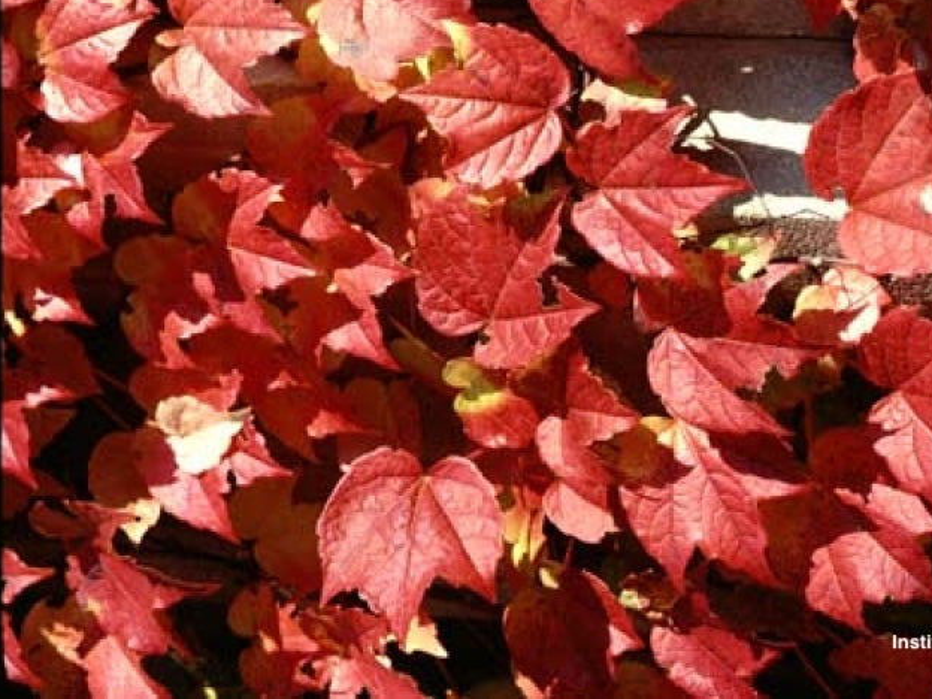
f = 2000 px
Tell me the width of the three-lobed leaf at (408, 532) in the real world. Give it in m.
It's about 0.095 m across.

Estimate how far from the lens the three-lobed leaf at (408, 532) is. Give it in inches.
About 40.4 in.

